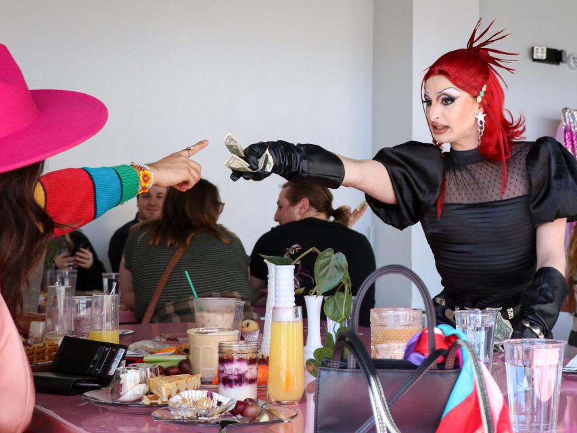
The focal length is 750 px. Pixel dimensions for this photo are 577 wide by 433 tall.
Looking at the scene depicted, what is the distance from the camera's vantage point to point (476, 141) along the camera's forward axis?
2.05m

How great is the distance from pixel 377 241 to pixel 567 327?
154cm

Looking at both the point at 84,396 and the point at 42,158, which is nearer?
the point at 42,158

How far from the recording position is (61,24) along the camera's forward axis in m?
4.40

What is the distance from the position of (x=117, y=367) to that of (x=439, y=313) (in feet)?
3.31

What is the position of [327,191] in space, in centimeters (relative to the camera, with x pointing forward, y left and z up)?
(357, -18, 12)

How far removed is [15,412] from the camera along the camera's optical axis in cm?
112

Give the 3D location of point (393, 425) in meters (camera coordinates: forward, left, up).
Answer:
(0.86, -0.12, -0.24)

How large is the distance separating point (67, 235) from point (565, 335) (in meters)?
3.36

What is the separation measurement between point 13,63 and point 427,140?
12.3 ft

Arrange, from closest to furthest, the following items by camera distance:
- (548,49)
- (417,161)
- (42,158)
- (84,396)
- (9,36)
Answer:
(42,158) → (84,396) → (417,161) → (9,36) → (548,49)

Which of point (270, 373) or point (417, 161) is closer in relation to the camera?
point (270, 373)

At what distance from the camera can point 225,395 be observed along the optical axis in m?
1.33

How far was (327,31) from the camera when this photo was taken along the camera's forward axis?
5102 mm

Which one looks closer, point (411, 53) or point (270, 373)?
point (270, 373)

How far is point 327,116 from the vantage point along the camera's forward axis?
16.8ft

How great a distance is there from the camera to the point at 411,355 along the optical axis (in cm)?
101

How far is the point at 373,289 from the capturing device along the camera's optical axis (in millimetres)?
3717

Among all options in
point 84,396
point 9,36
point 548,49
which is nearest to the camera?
point 84,396

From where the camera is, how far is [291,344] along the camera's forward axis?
4.61 ft

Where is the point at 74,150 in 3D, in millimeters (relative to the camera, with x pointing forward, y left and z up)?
(4506, 1289, 398)

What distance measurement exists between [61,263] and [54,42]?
4.37 feet

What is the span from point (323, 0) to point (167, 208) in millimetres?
2612
